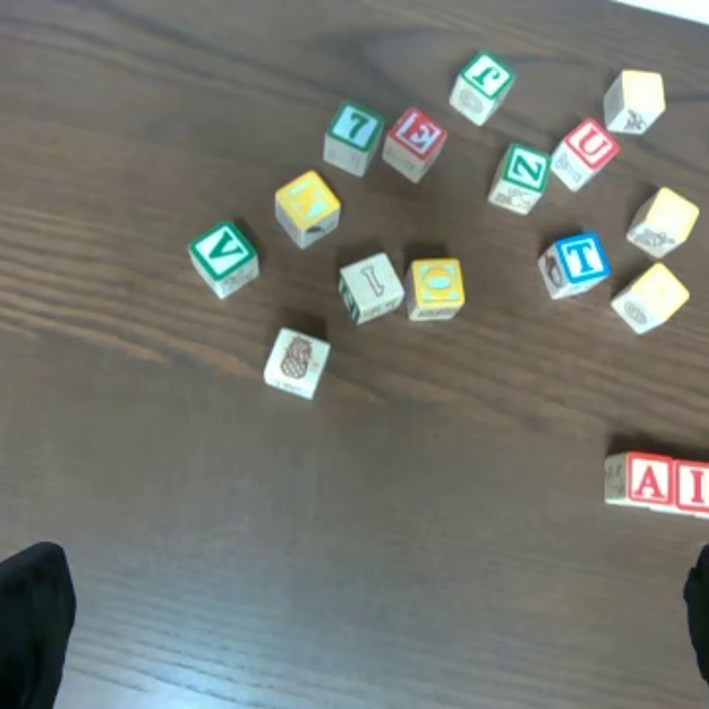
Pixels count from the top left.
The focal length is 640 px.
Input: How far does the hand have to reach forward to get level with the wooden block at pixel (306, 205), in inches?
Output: Along the gripper's pointing direction, the wooden block at pixel (306, 205) lies ahead of the fingertips by 12.6 inches.
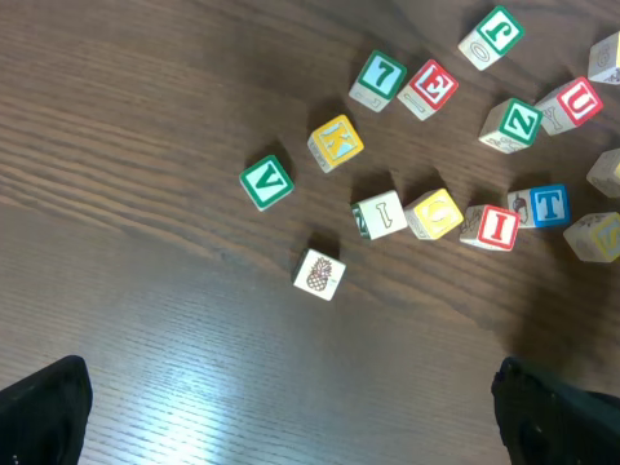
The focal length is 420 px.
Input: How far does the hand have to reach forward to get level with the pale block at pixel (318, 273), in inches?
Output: Along the gripper's pointing direction, the pale block at pixel (318, 273) lies ahead of the fingertips by 7.7 inches.
